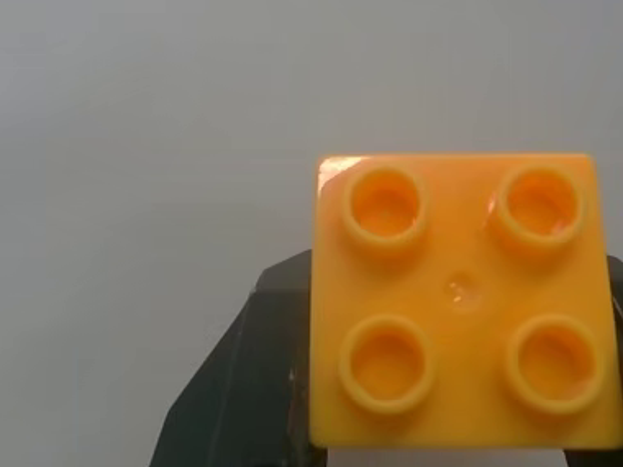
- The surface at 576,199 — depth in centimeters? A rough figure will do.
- Around 7 centimeters.
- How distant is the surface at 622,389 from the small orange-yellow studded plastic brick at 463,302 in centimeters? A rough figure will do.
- approx 2 centimeters
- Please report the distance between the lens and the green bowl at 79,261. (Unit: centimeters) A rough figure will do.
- No green bowl in view, so I can't say.
